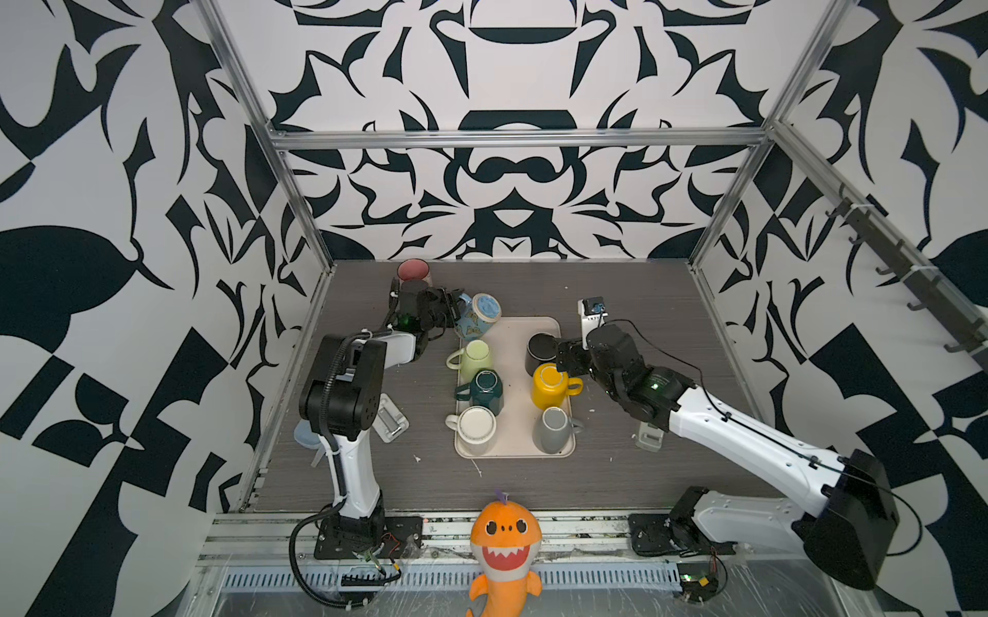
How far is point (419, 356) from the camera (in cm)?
79.7
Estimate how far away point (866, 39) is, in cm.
71.9
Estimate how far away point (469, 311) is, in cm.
96.0
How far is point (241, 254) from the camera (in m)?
0.875
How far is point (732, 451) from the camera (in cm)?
49.3
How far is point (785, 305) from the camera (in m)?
0.894
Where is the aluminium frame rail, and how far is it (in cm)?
(280, 138), 93.9 cm
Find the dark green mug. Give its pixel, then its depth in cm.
(486, 388), 83.7 cm
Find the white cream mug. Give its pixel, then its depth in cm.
(475, 427), 81.5 cm
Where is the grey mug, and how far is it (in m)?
(551, 431), 0.791 m
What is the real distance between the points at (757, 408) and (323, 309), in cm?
123.6
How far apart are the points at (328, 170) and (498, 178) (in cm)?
45.2
